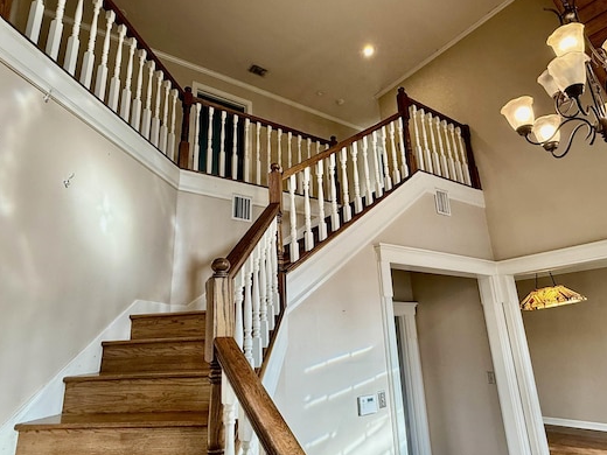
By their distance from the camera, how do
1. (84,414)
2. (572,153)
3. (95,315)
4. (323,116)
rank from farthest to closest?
(323,116) → (572,153) → (95,315) → (84,414)

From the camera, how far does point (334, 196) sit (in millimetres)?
3013

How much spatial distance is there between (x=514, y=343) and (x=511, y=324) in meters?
0.18

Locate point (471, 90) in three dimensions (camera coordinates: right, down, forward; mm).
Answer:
(2082, -1705, 4617)

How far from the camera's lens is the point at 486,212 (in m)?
4.26

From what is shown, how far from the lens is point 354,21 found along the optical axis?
4.60m

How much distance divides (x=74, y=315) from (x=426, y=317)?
3.90 meters

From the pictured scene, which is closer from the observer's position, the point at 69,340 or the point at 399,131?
the point at 69,340

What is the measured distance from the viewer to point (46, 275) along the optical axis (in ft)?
6.81

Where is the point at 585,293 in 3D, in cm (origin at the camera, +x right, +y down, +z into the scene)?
(515, 120, 685)

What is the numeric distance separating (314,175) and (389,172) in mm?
1773

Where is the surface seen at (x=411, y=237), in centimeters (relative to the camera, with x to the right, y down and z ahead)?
(99, 9, 344)

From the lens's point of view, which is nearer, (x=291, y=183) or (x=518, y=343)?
(x=291, y=183)

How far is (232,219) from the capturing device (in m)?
3.85

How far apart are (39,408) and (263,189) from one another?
265cm

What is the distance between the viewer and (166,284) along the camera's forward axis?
3.30 m

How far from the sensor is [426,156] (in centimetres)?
395

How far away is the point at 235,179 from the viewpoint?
392 centimetres

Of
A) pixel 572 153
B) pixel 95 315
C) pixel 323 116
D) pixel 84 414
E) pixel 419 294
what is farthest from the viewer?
pixel 323 116

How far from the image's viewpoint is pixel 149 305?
3042 mm

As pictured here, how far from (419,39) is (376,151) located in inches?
98.0

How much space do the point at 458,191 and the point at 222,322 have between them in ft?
10.9
